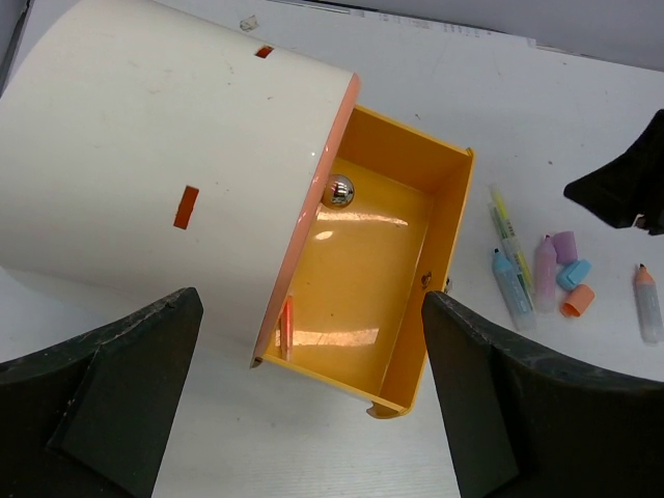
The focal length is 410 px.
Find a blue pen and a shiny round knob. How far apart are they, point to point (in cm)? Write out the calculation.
Blue pen: pixel (522, 313), depth ≈ 48.6 cm
Shiny round knob: pixel (339, 191), depth ≈ 25.8 cm
Gap in the image plane ≈ 25.4 cm
Depth gap = 48.6 - 25.8 = 22.8 cm
Distance = √(gap in the image plane² + depth gap²) = √(25.4² + 22.8²) = 34.1 cm
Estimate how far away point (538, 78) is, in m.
0.636
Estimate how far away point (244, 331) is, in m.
0.232
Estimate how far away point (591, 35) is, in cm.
67.8
